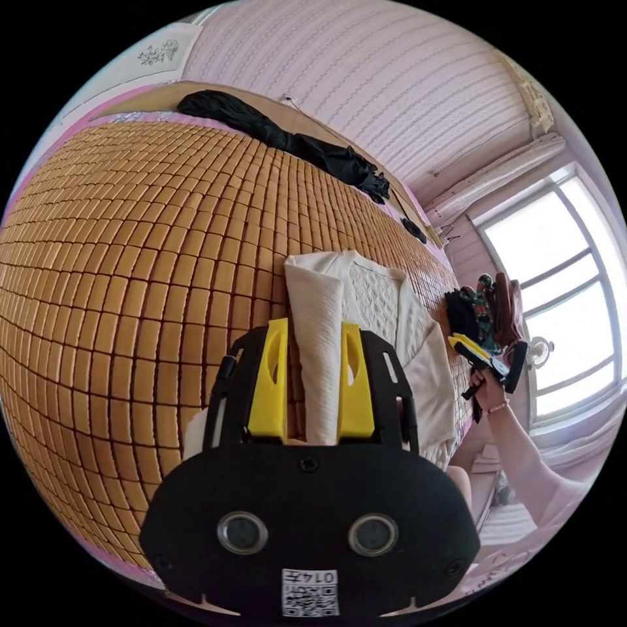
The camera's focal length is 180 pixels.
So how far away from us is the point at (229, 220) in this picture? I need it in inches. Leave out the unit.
11.1
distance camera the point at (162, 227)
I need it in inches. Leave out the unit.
8.0
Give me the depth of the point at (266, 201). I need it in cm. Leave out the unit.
35.1
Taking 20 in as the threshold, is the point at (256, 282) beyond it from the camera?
Nope.
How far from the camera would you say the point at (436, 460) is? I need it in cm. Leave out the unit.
38.5
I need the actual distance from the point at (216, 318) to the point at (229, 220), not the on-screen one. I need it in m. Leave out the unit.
0.186
